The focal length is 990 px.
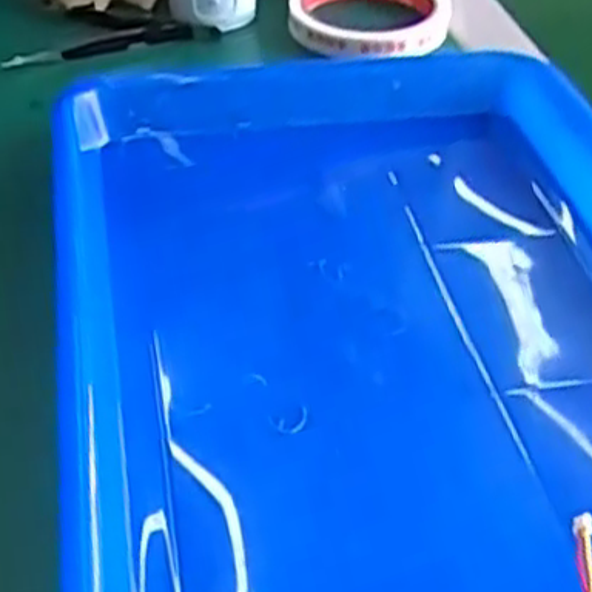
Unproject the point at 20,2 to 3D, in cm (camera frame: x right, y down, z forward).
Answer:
(-16.9, -18.0, 59.8)

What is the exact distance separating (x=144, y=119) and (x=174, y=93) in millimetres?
21

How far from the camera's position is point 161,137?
0.485m

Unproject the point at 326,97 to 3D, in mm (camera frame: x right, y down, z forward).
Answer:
(15, -100, 503)

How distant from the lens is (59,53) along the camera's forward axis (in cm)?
53.7

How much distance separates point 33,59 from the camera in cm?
53.6

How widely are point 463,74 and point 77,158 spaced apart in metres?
0.200

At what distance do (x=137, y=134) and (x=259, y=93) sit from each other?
6.6 cm

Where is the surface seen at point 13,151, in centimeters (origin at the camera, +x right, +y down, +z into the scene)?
(-16.9, -8.6, 58.2)

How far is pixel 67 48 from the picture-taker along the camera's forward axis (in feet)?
1.823

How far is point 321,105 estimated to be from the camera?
0.504 meters

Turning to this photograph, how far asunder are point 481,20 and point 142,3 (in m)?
0.245

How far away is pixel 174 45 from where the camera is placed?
562mm

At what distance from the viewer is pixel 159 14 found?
591mm

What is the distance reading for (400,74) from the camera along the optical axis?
50.2 cm

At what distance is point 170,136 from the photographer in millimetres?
489
